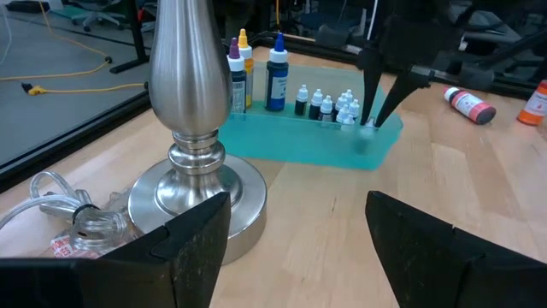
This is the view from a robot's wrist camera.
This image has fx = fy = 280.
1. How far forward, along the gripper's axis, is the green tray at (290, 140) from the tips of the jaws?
229 millimetres
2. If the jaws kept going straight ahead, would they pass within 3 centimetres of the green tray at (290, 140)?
nope
